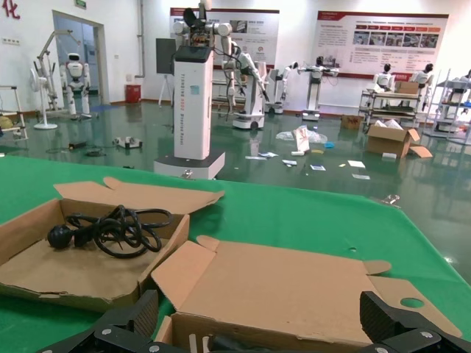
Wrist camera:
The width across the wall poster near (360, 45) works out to 1152mm.
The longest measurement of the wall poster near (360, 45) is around 2517mm.
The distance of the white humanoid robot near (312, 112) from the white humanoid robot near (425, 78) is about 2294mm.
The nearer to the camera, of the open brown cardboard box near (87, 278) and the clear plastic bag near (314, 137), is the open brown cardboard box.
